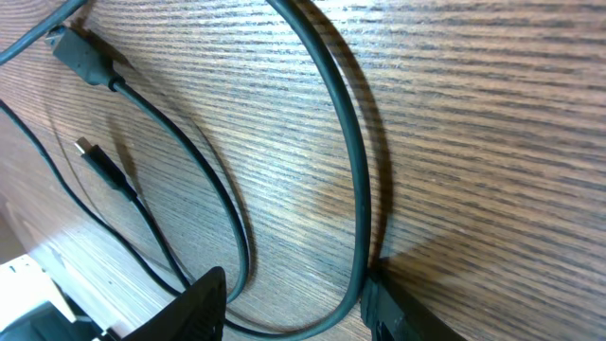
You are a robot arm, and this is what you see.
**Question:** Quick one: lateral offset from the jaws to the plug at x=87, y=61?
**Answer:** 0.087 meters left.

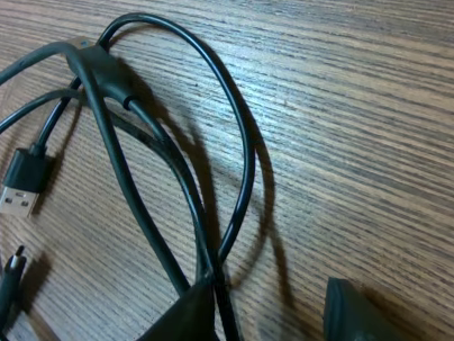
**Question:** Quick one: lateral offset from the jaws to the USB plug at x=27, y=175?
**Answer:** 0.103 meters left.

